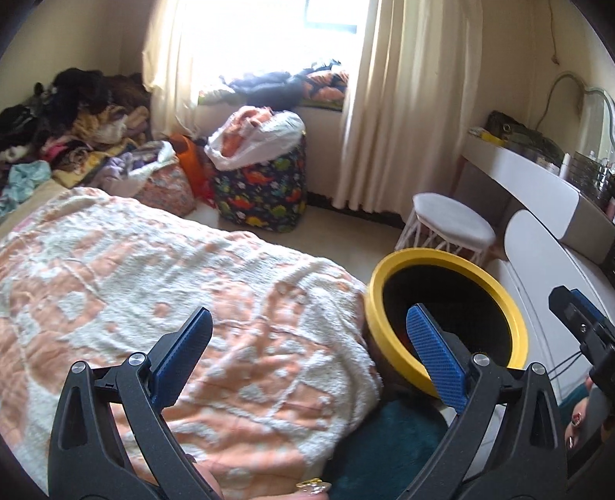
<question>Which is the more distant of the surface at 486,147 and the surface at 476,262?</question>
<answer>The surface at 486,147.</answer>
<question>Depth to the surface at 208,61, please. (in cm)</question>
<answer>124.1 cm.</answer>
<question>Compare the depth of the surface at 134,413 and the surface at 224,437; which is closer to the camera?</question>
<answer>The surface at 134,413.</answer>
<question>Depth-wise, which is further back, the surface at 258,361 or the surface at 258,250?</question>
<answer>The surface at 258,250.</answer>
